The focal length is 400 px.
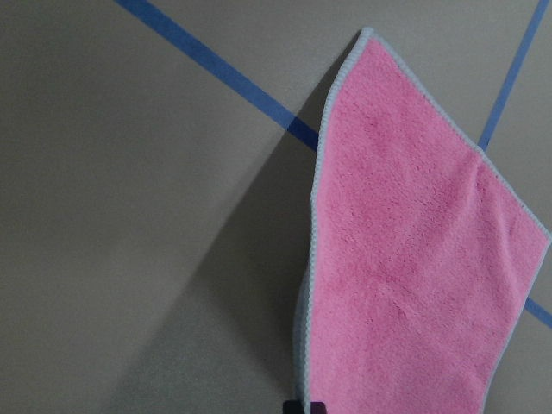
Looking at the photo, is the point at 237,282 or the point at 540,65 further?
the point at 540,65

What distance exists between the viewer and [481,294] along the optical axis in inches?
11.94

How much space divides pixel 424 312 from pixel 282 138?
0.516ft

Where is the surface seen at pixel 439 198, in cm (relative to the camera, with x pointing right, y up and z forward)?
(11.4, 0.7, 27.9)

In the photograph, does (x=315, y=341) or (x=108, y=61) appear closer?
(x=108, y=61)

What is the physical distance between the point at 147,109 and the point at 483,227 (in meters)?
0.251

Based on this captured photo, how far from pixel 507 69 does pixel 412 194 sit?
134mm

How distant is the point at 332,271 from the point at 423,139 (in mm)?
111

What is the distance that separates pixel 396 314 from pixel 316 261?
2.95 inches

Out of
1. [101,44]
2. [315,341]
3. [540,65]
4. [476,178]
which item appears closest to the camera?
[101,44]

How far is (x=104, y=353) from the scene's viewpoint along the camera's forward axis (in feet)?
0.644

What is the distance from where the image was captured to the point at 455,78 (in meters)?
0.283

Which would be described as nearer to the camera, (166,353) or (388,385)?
(166,353)

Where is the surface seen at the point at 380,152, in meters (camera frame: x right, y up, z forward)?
(0.067, 0.036, 0.257)

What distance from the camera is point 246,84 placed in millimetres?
219

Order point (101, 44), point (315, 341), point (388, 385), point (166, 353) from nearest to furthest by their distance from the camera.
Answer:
1. point (101, 44)
2. point (166, 353)
3. point (315, 341)
4. point (388, 385)

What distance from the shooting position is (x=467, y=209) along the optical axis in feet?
0.959

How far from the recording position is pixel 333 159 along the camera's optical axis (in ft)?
0.797

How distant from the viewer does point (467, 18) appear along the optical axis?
285 millimetres

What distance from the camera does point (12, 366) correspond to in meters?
0.180

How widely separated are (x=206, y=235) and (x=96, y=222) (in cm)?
5.4

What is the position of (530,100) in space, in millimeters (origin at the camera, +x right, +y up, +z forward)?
(203, 86, 318)

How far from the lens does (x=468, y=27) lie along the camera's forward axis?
0.286m
